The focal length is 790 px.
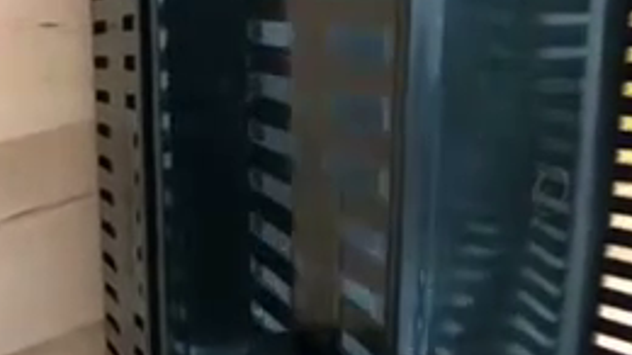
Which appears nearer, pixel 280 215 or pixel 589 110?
pixel 280 215

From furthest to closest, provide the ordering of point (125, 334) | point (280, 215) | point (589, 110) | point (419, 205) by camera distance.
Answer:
point (589, 110) → point (125, 334) → point (280, 215) → point (419, 205)

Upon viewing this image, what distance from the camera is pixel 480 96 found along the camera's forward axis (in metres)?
0.168

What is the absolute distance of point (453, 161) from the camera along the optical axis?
0.168 meters

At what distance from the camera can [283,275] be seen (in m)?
0.113

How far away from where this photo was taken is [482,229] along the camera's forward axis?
17.5cm

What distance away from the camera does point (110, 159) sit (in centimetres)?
15.0

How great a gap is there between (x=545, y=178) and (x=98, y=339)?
108mm

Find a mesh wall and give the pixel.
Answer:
(407,149)

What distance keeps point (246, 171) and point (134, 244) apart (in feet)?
0.081

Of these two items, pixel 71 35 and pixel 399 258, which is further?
pixel 71 35

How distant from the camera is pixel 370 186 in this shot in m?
0.087

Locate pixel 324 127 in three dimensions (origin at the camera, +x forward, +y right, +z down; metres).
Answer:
(0.098, 0.001, -0.006)

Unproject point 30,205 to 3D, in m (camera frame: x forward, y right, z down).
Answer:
(0.164, -0.061, 0.006)

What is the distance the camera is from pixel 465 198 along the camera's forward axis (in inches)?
6.75

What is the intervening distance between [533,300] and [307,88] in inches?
4.08

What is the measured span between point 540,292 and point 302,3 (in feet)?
0.357

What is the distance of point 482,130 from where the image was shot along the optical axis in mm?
170
